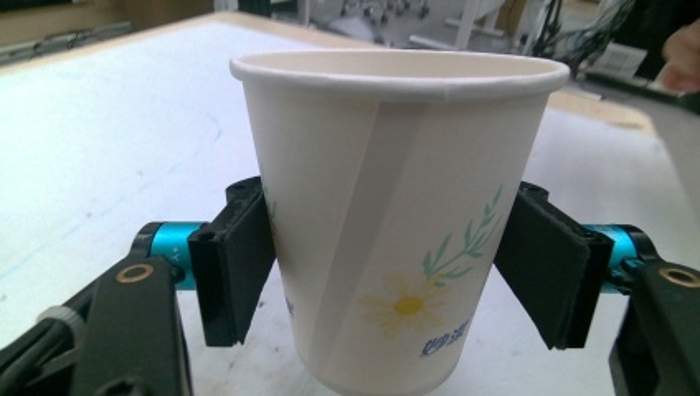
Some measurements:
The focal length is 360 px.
### Which is closer to the camera if you compare the spot at (472, 38) and the spot at (335, 162)?
the spot at (335, 162)

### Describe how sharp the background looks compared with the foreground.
The background is blurrier than the foreground.

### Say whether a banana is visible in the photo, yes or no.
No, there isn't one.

### Please tell me the depth of the spot at (149, 104) as seen from the camera. Answer in meters.
about 0.272 metres

### Roughly how far is the held cup at (397, 223) from the spot at (472, 38) in the actual scene, in meters?
about 3.182 metres

### Depth reading at the held cup at (397, 223), in meters?
about 0.065 metres

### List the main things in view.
Paper cup, black gripper jaws, white tabletop, part of a hand

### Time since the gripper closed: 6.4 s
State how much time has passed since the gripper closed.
It has been 6.4 s since the gripper closed.

